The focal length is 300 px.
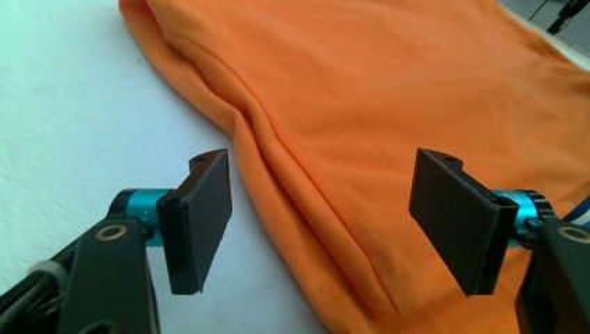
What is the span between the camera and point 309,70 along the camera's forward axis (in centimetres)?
20.4

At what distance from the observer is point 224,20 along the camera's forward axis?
0.675 feet

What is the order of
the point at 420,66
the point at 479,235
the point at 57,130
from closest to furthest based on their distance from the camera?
the point at 479,235
the point at 57,130
the point at 420,66

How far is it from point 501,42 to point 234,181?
361 mm

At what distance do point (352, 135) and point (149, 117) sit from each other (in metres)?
0.11

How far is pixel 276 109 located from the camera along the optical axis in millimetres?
171

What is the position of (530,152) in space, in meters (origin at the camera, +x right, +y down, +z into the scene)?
(0.173, -0.011, 0.220)

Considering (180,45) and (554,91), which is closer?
(180,45)

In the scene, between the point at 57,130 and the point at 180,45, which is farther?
the point at 180,45

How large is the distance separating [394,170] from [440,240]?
8.6 cm

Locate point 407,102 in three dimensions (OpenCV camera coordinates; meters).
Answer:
(0.080, -0.046, 0.215)

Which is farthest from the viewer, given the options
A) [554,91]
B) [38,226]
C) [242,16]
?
[554,91]

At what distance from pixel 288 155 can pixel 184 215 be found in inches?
3.22

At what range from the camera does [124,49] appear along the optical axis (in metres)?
0.18

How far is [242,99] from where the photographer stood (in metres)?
0.16

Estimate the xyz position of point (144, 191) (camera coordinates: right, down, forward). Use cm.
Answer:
(-4.1, 0.7, 8.2)

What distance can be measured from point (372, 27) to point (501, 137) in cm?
14.4

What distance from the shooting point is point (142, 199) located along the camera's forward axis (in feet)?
0.26

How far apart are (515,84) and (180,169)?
0.31 metres

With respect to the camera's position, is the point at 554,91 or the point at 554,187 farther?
the point at 554,91

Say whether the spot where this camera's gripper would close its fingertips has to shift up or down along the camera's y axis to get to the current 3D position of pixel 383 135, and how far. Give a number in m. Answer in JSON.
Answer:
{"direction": "up", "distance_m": 0.021}

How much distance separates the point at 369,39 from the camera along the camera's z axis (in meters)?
0.26

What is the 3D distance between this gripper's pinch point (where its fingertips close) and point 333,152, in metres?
0.06

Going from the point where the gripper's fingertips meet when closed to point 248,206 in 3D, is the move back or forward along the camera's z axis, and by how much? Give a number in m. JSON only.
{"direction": "forward", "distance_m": 0.024}

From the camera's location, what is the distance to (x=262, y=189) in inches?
5.10

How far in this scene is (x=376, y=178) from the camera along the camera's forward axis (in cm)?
16.3

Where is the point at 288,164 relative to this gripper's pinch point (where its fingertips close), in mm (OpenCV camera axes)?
(-13, -3, 27)
